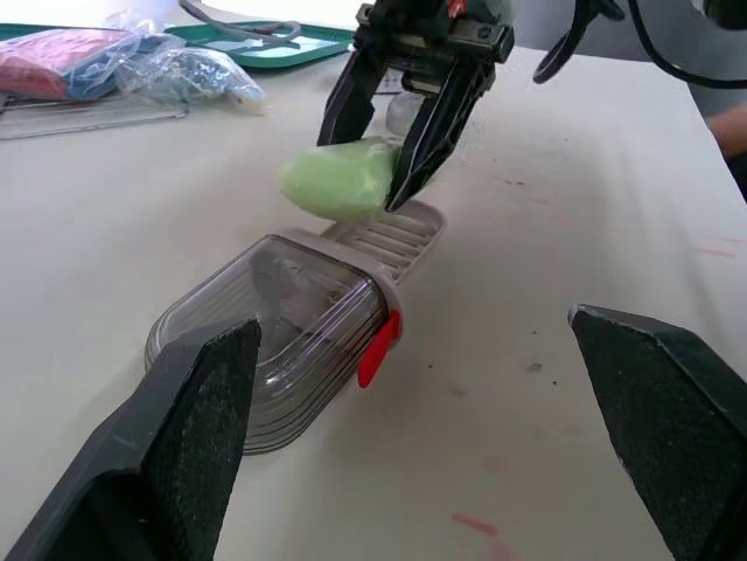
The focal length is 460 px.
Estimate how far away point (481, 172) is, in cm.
32.6
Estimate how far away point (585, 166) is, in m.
0.34
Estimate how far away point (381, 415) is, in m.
0.17
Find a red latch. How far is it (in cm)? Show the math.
Location: (377, 348)
Edge pixels: (358, 381), (399, 315)
Span in the image = √((399 - 358)² + (381 - 315)²) = 78 px
Actual span ≈ 3.0 cm
Depth = focal length · actual span / span in the image = 460 · 3.0 / 78 = 17.7 cm
